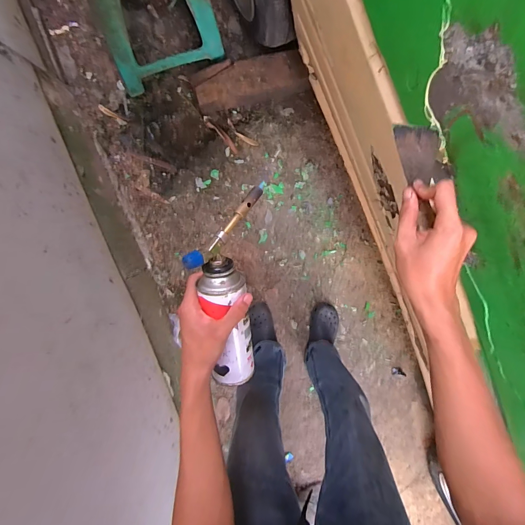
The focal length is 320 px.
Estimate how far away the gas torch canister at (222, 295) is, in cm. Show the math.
Opposite edges: (254, 187), (242, 384)
Real size: about 26.6 cm
Apparent size = sqrt((254 - 242)^2 + (384 - 187)^2) = 197 px
Distance from the camera = focal length * real size / apparent size = 320 * 26.6 / 197 = 43.2 cm
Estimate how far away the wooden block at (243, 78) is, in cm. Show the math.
Opposite edges: (194, 93), (307, 70)
Real size: about 36.7 cm
Apparent size = sqrt((307 - 194)^2 + (93 - 70)^2) = 115 px
Distance from the camera = focal length * real size / apparent size = 320 * 36.7 / 115 = 102.1 cm
